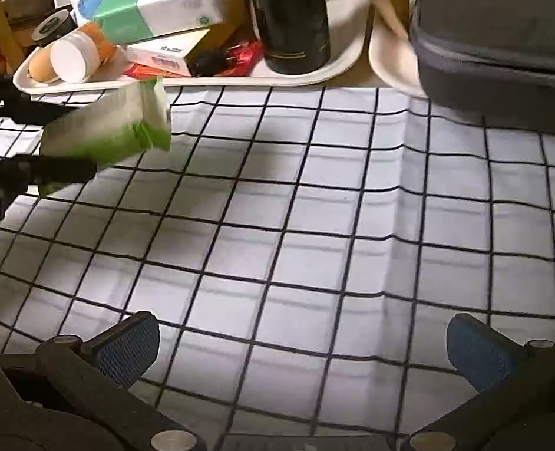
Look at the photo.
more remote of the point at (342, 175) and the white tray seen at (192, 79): white tray seen at (192, 79)
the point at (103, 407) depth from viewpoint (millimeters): 67
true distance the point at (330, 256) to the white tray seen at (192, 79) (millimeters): 220
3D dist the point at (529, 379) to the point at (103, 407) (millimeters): 77
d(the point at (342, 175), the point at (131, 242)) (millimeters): 164
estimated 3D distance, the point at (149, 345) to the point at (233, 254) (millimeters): 182
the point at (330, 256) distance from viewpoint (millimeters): 283
